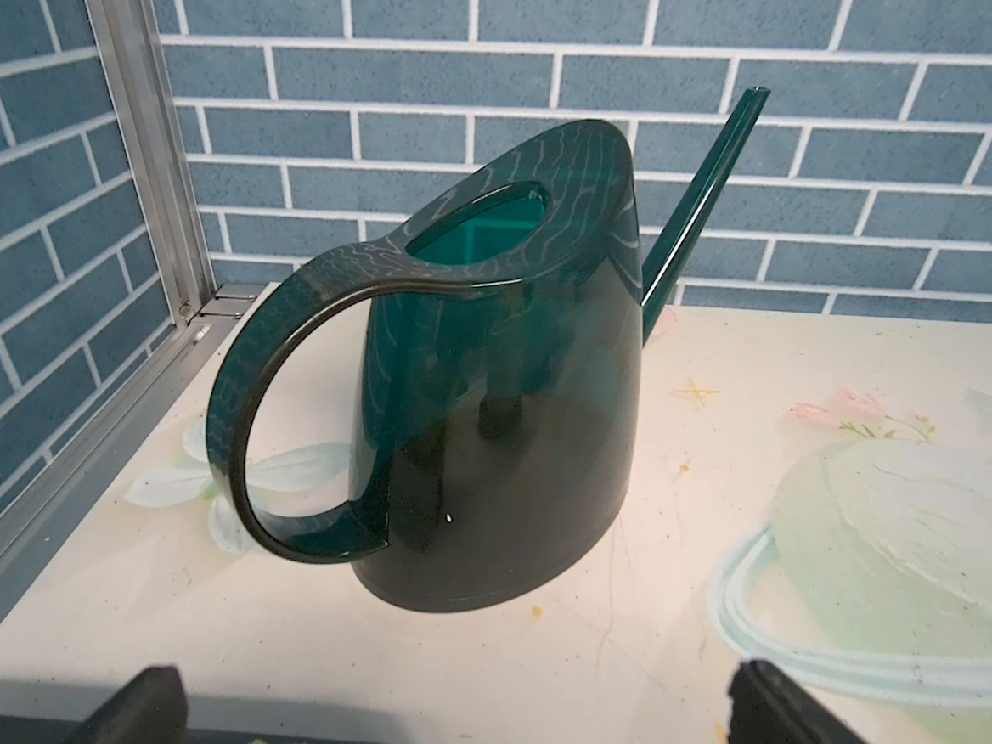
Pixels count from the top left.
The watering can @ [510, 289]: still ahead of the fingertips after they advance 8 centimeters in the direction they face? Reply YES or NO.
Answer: YES.
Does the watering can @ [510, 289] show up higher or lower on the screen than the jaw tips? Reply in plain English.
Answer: The watering can @ [510, 289] is higher in the camera image.
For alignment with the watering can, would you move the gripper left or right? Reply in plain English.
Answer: Right, no doubt.
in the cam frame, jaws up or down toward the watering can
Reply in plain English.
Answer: Up, toward the watering can.
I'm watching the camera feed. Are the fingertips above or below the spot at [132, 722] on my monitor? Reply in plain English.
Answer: In the camera image, the fingertips are above the spot at [132, 722].
